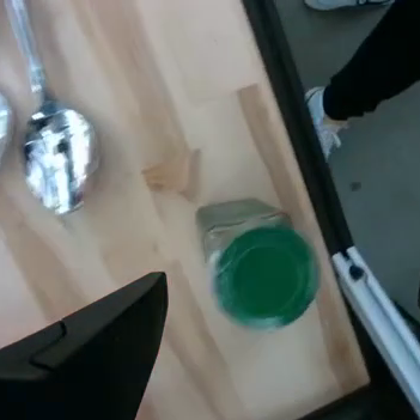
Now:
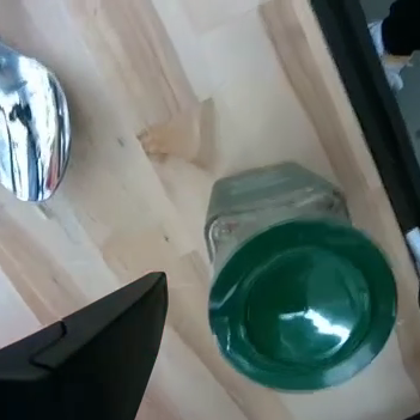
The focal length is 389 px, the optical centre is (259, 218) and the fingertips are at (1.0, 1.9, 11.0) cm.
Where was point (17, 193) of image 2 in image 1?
[52, 205]
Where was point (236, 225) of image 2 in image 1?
[222, 232]
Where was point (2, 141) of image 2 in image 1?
[45, 167]
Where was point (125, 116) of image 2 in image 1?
[133, 157]
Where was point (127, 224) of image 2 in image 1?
[126, 236]
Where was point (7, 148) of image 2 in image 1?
[48, 172]
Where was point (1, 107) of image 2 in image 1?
[47, 142]
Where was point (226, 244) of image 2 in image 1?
[215, 244]
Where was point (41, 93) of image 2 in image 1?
[79, 135]
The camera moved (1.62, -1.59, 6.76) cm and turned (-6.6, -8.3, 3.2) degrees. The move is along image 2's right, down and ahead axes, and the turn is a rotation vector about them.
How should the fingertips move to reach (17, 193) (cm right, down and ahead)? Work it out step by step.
Match in image 1: (52, 205)
Lens distortion: small
With the camera's turn undone = (52, 205) rotated by (6.6, 8.3, -3.2) degrees = (117, 171)
Disparity in x = 117 - 17 = 100 px
Pixels from centre = 117 - 259 = -142 px
Depth = (focal length * move right - pixels from centre * move ahead) / disparity = (389 * 1.62 - (-142) * 6.76) / 100 = (630.18 - (-959.92)) / 100 = 1590.1 / 100 = 15.9 cm
Right of the camera = (x - centre x) * depth / focal length = (17 - 259) * 15.9 / 389 = -9.9 cm
Down from the camera = (y - centre y) * depth / focal length = (193 - 218) * 15.9 / 389 = -1.0 cm
From the fingertips = (right, down, depth) - fingertips = (-9.9, -1.0, 15.9) - (1.0, 1.9, 11.0) = (-10.9, -2.9, 4.9) cm
Would the fingertips close on that exact spot? no
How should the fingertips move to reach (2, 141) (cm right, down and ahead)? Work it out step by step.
Match in image 1: (45, 167)
Lens distortion: small
With the camera's turn undone = (45, 167) rotated by (6.6, 8.3, -3.2) degrees = (107, 135)
Disparity in x = 107 - 2 = 105 px
Pixels from centre = 107 - 259 = -152 px
Depth = (focal length * move right - pixels from centre * move ahead) / disparity = (389 * 1.62 - (-152) * 6.76) / 105 = (630.18 - (-1027.52)) / 105 = 1657.7 / 105 = 15.8 cm
Right of the camera ~ -10.6 cm
Down from the camera ~ -3.2 cm
From the fingertips = (right, down, depth) - fingertips = (-10.6, -3.2, 15.8) - (1.0, 1.9, 11.0) = (-11.6, -5.1, 4.8) cm
Would the fingertips close on that exact spot? no
